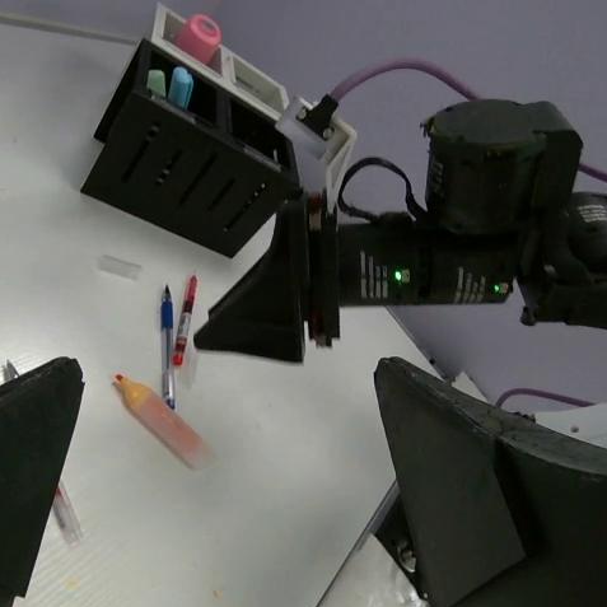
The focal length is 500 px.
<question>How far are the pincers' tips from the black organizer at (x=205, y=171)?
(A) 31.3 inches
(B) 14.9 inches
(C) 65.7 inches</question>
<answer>(B)</answer>
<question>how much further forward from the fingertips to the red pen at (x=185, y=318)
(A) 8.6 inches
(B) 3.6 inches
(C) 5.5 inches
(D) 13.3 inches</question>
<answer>(A)</answer>
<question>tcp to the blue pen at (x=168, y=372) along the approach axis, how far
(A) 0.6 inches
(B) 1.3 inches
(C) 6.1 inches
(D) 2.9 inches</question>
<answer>(C)</answer>
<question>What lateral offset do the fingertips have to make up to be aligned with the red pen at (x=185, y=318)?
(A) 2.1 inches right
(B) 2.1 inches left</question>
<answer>(B)</answer>
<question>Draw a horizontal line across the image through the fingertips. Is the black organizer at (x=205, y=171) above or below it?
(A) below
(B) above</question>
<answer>(B)</answer>
